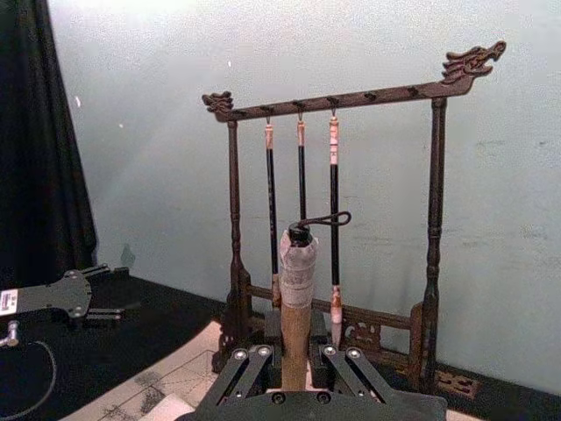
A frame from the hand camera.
1. Tell me which of point (431, 259) and point (360, 123) is more distant from the lens.
Depth comparison of point (431, 259) and point (360, 123): the farther is point (360, 123).
2. What's the depth of point (422, 155) in this frame, in cm?
The depth at point (422, 155) is 44.0 cm.
3. Point (291, 217) and point (553, 93): which of them is farther from the lens?
Between point (291, 217) and point (553, 93), the more distant from the lens is point (291, 217).
4. Could you estimate how far point (330, 274) is from the camera, in cm?
The image puts point (330, 274) at a depth of 54.9 cm.
5. Point (119, 215): less than 40 cm from camera? Return a boolean.
false
